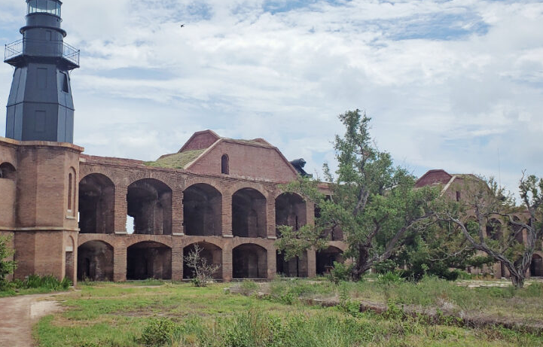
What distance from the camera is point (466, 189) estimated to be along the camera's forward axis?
1988 cm

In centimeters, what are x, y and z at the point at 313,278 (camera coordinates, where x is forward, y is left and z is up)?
(2831, -193, -487)

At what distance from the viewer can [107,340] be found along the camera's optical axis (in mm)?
8854

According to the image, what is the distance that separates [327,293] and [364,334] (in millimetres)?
6950

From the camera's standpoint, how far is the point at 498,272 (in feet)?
125

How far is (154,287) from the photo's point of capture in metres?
23.2

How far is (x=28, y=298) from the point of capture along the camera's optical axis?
17.3 metres

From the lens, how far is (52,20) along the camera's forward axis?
85.1ft

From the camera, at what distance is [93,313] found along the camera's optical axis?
41.2 feet

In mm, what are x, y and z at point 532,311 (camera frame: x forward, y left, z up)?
(10699, -4461, -2365)

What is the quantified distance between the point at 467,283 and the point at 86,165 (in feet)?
51.9

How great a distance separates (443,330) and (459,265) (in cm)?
1591

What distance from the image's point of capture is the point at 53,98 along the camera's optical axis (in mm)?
25488

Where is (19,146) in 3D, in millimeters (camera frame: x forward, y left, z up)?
(22449, 9577, 1024)

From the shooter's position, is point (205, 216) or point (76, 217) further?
point (205, 216)

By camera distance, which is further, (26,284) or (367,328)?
(26,284)

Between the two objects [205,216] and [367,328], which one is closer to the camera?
[367,328]

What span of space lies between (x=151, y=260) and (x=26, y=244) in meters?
7.96

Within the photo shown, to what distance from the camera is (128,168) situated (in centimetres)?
2635

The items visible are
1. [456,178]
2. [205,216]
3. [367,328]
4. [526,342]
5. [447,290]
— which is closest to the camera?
[526,342]

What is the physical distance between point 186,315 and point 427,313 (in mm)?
4749

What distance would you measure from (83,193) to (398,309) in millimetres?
20438

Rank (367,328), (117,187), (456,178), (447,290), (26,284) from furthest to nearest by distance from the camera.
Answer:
1. (456,178)
2. (117,187)
3. (26,284)
4. (447,290)
5. (367,328)
